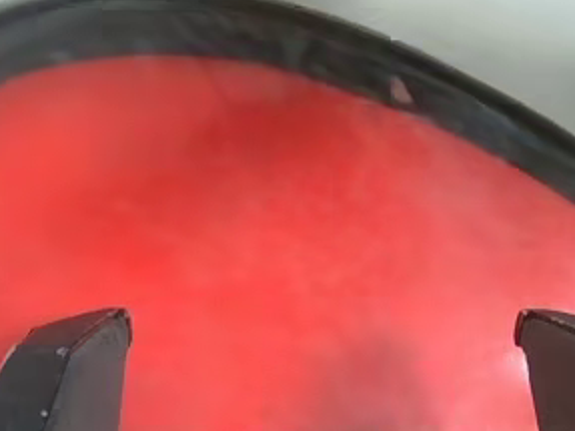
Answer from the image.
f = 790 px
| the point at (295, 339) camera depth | 13.0 centimetres. |
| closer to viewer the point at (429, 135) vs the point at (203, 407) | The point at (203, 407). |
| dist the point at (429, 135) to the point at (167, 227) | 8.3 centimetres. |
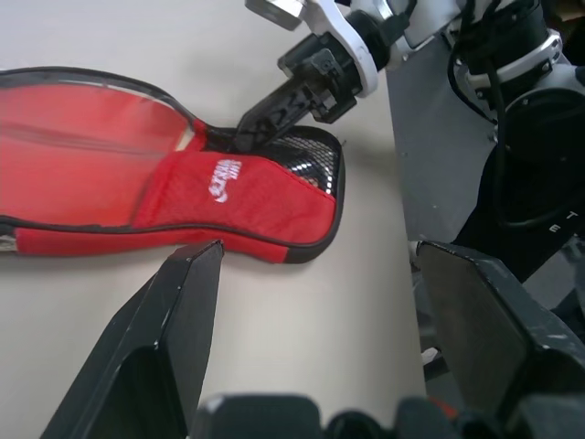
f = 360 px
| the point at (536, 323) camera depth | 6.1 centimetres. |
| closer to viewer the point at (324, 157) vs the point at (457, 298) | The point at (457, 298). |
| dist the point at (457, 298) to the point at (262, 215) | 16.2 centimetres. |
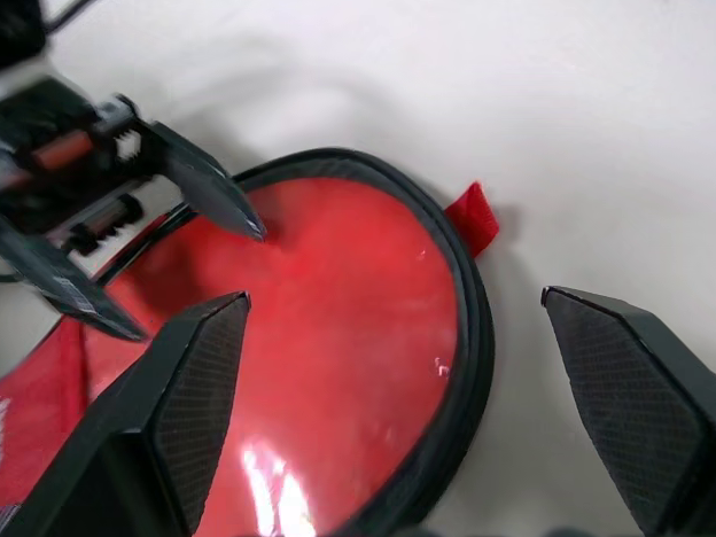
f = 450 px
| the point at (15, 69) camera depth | 15.6 centimetres. |
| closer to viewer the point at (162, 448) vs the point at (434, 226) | The point at (162, 448). |
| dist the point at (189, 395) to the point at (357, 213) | 11.8 centimetres. |
